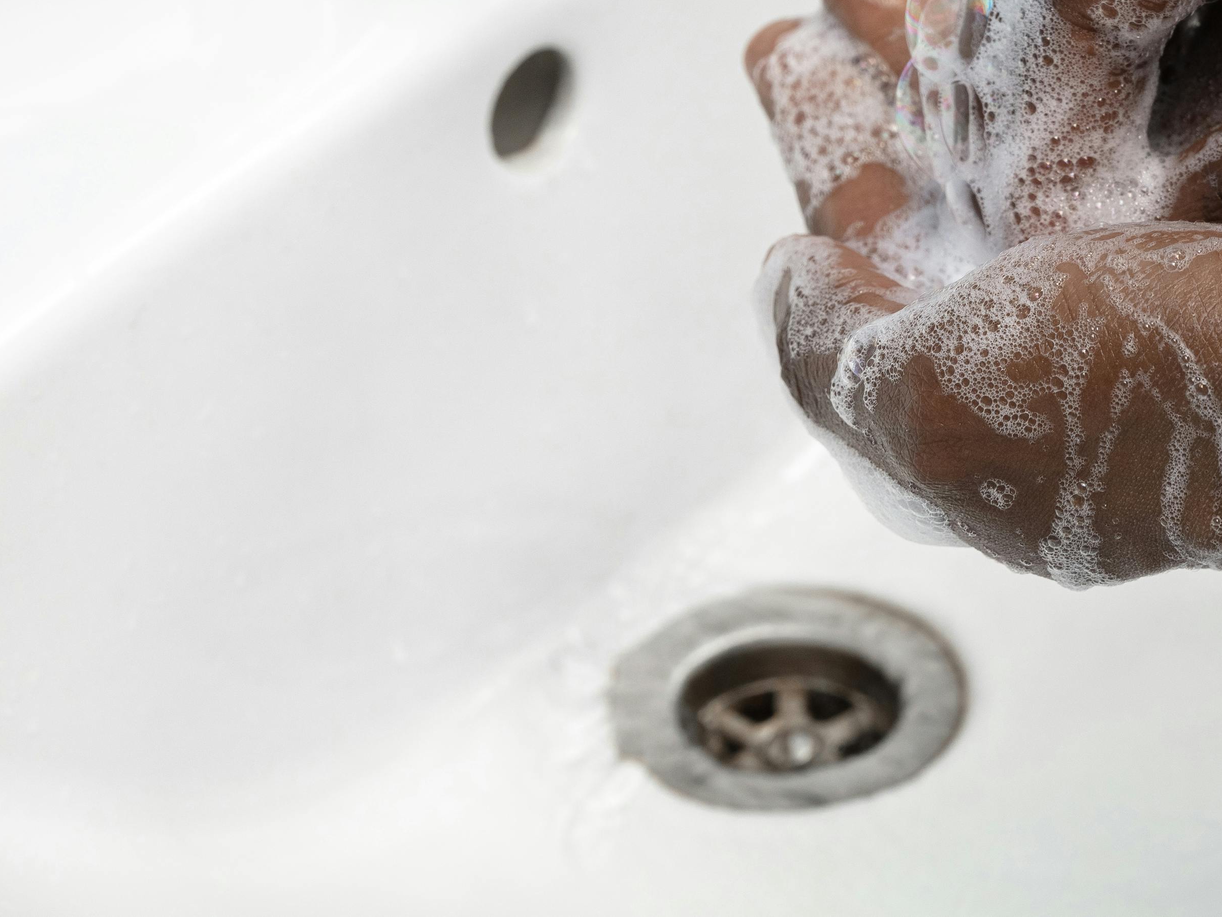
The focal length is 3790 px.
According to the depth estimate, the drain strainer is 74 cm from the camera.
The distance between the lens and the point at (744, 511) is 79 cm.
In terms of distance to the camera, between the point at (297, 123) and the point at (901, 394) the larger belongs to the point at (297, 123).
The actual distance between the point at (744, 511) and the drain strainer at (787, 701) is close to 6 cm.
